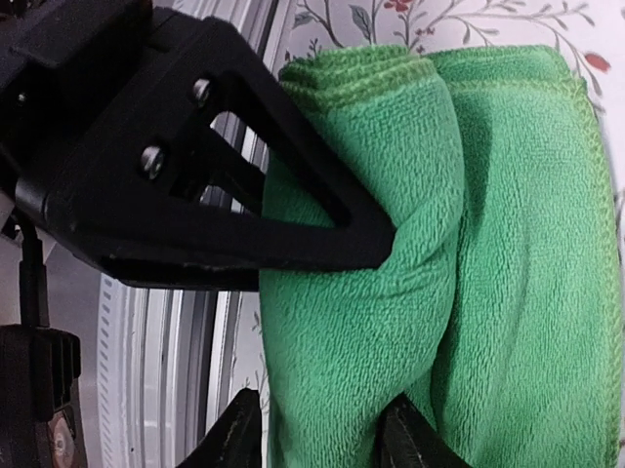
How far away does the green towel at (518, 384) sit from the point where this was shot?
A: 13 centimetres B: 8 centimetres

B: 8 centimetres

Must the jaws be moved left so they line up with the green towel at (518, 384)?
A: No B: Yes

A: No

